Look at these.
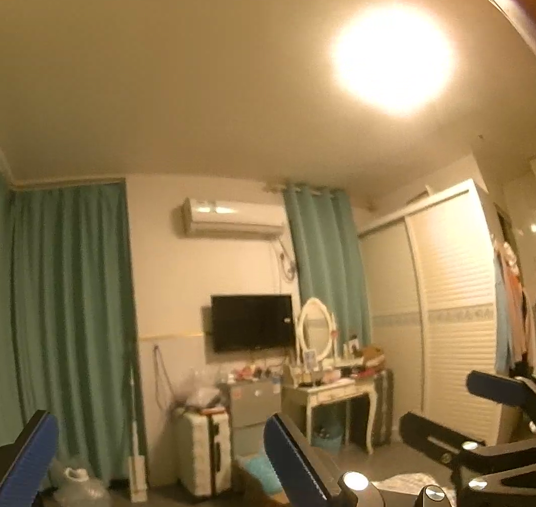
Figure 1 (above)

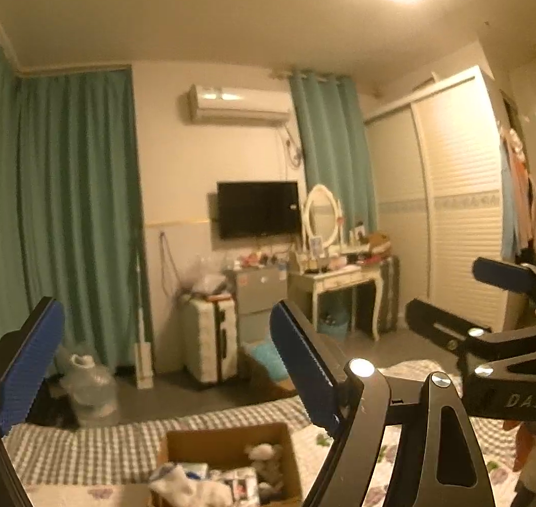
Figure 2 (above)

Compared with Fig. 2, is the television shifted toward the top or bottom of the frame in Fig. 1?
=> bottom
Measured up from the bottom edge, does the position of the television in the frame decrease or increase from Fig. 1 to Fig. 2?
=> increase
